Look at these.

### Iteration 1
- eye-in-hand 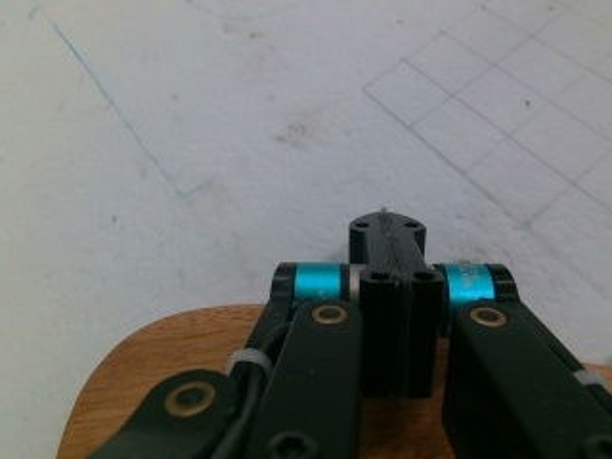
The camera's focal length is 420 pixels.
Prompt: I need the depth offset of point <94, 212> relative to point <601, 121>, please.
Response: 2.6 cm.

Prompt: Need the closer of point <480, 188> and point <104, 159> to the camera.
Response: Point <480, 188>.


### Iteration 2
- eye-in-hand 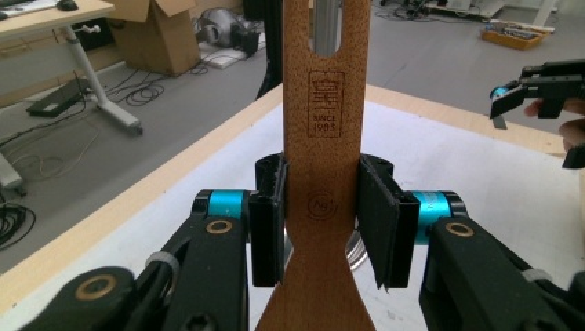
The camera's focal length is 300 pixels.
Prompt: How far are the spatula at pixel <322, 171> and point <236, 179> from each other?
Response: 37.9 cm.

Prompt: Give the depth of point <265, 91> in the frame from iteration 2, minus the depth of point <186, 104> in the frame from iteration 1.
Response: 133.7 cm.


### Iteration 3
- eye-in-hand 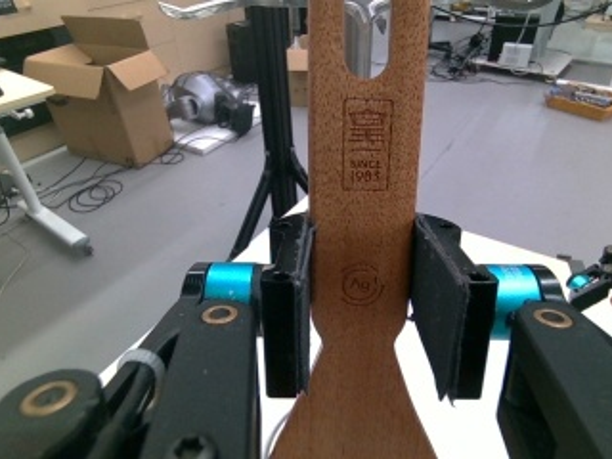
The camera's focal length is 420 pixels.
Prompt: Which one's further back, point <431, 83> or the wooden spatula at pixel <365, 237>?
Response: Point <431, 83>.

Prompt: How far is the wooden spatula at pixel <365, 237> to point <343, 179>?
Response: 1.5 cm.


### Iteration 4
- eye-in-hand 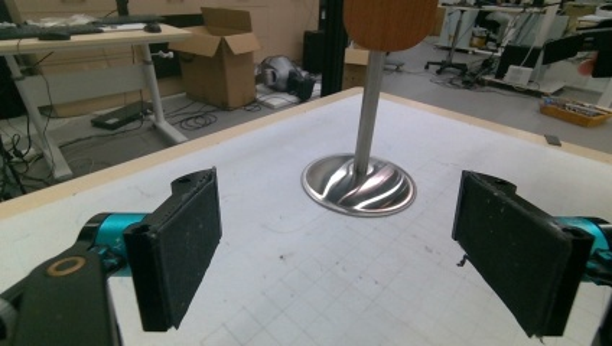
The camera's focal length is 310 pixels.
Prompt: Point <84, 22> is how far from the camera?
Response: 144.1 cm.

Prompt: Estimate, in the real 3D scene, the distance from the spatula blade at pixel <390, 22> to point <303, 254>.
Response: 22.2 cm.

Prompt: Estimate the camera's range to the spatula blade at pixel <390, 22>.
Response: 26.3 cm.

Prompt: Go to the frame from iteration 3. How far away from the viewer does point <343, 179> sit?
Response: 9.4 cm.

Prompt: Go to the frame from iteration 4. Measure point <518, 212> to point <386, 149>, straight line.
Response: 44.0 cm.

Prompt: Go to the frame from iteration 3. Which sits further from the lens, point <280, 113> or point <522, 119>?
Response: Point <522, 119>.

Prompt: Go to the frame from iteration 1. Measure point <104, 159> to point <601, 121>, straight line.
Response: 16.8 cm.

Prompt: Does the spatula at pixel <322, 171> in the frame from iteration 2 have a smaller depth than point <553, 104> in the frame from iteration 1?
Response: Yes.

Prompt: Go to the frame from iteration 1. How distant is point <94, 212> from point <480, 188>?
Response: 12.6 cm.

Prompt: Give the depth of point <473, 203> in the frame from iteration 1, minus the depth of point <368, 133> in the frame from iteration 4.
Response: -25.6 cm.

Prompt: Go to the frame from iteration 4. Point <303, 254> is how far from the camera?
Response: 30.3 cm.

